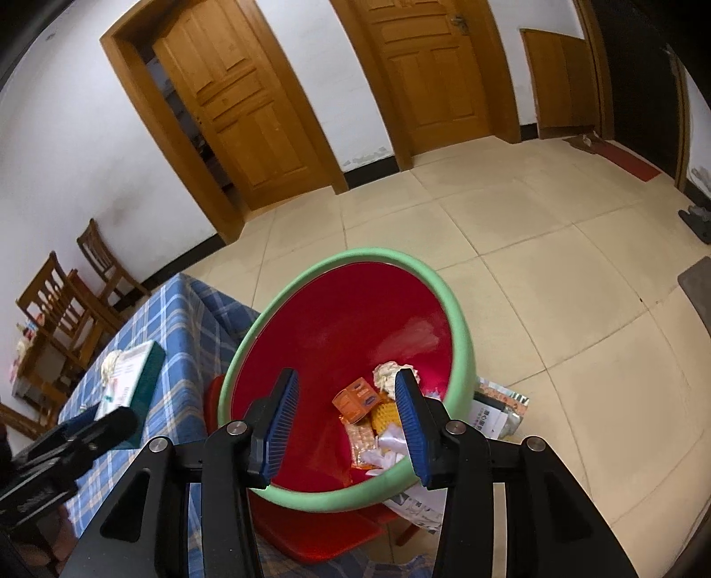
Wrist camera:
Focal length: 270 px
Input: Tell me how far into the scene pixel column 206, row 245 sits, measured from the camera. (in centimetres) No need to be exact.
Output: It's 187 centimetres away.
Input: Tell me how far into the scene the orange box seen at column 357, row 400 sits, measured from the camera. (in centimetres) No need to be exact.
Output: It's 38 centimetres away.
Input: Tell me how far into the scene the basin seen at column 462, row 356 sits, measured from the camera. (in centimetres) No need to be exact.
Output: It's 17 centimetres away.
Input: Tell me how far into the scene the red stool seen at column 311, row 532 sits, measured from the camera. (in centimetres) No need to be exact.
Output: It's 20 centimetres away.
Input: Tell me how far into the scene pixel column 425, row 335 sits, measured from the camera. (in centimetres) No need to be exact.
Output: It's 34 centimetres away.
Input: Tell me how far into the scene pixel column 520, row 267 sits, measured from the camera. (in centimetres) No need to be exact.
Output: It's 83 centimetres away.
